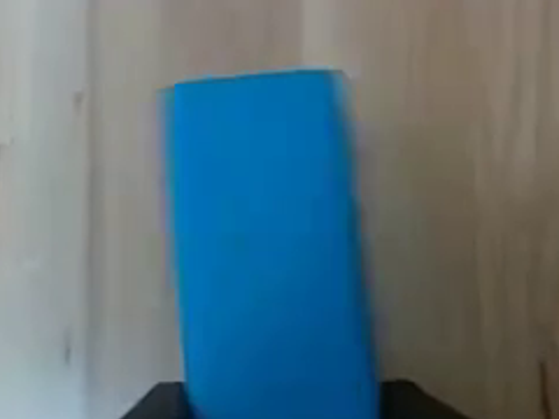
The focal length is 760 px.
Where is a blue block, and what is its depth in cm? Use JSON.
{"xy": [276, 336], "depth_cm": 9.3}
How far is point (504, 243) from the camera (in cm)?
10.4
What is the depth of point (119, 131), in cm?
10.9
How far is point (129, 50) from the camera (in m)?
0.110
